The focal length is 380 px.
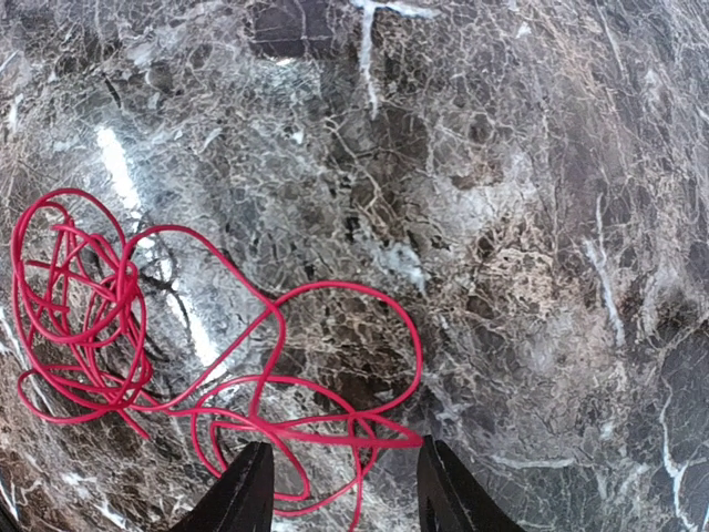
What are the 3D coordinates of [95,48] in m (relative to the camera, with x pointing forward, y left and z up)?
(0.121, 0.107, 0.094)

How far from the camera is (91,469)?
13.8cm

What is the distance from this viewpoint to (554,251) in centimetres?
12.2

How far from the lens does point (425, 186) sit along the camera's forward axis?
0.122 m

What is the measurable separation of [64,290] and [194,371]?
0.066 m

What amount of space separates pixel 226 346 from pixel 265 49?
4.23 inches

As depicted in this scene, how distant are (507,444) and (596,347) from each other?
0.170 feet

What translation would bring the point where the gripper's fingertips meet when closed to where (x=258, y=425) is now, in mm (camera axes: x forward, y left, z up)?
(33, 31, -5)

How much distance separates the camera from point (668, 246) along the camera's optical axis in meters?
0.119

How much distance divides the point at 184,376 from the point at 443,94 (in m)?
0.138

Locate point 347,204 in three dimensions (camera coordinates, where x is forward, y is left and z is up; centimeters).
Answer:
(12.3, -0.1, 2.0)

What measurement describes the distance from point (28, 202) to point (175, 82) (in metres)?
0.088

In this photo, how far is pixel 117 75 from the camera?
0.399 feet

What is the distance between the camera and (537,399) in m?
0.127

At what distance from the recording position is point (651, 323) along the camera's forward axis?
12.2 cm

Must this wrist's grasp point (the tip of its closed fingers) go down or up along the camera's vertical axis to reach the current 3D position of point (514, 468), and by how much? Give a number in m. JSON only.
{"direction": "down", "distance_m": 0.030}

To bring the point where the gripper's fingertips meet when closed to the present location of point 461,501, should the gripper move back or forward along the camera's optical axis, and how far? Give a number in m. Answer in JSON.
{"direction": "back", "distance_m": 0.030}

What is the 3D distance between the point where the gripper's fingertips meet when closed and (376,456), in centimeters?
4.3

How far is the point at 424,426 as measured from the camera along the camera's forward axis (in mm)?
129

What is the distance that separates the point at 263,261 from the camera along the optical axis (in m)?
0.126

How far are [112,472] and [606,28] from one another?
0.972 feet

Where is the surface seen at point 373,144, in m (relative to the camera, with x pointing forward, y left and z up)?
(0.121, -0.010, 0.040)
